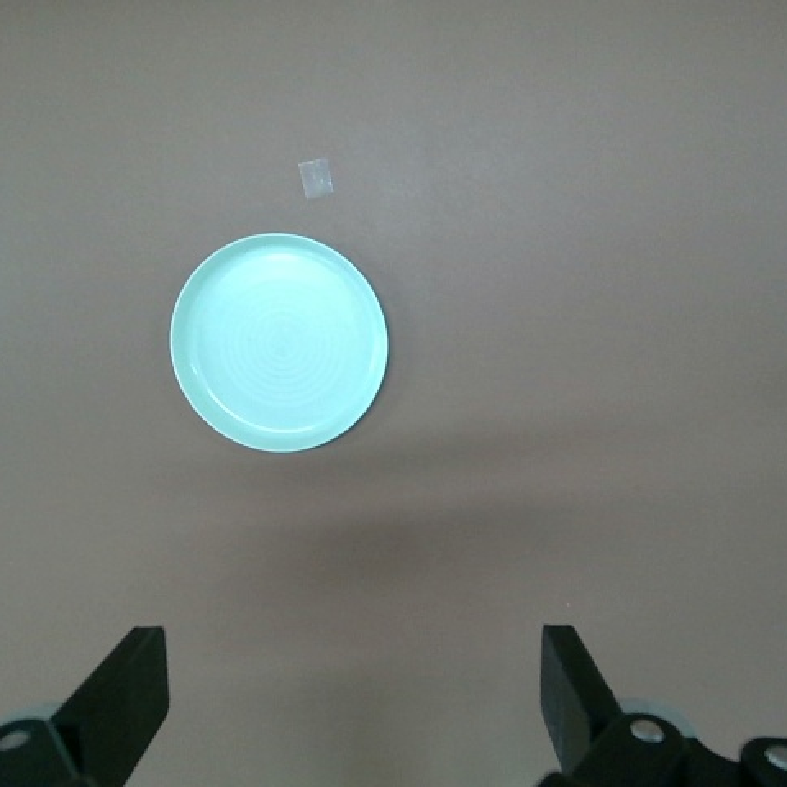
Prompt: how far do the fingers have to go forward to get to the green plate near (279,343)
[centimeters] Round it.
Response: Looks like 39cm.

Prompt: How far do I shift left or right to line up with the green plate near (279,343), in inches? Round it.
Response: 4in left.

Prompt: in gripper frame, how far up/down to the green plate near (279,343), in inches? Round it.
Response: Move 3in up.

